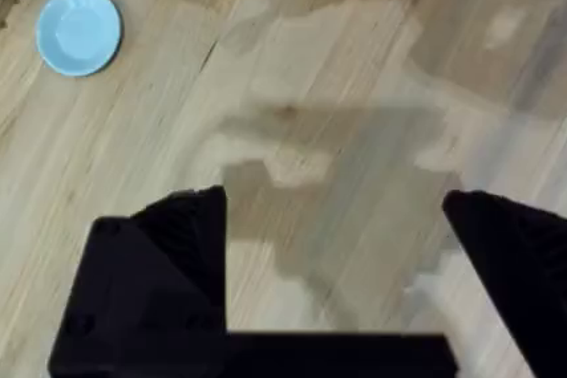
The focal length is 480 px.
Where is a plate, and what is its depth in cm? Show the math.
Location: (79, 25)
Edges: (36, 31), (120, 31)
Size in pixels = 120 - 36 = 84 px
True size ≈ 7.7 cm
Depth = focal length · true size / size in pixels = 480 · 7.7 / 84 = 44.0 cm
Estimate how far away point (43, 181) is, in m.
0.438
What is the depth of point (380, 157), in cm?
39.0
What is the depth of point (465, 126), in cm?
38.1
